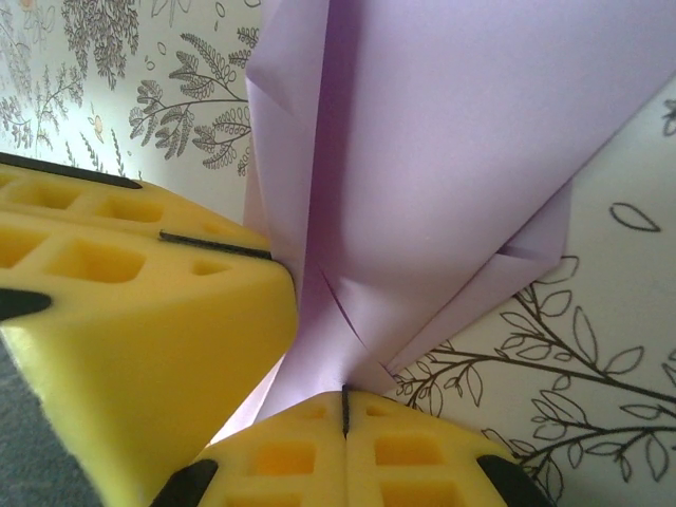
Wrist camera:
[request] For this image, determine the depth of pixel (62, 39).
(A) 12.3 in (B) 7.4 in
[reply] B
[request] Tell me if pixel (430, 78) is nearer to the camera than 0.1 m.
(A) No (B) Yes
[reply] B
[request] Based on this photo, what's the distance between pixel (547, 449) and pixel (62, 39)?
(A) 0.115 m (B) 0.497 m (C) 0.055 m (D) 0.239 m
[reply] D
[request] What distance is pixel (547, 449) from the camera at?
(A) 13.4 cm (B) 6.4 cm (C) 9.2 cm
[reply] B
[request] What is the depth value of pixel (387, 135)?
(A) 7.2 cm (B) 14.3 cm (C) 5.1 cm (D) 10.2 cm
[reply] A
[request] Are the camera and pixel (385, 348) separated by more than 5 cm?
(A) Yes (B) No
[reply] A
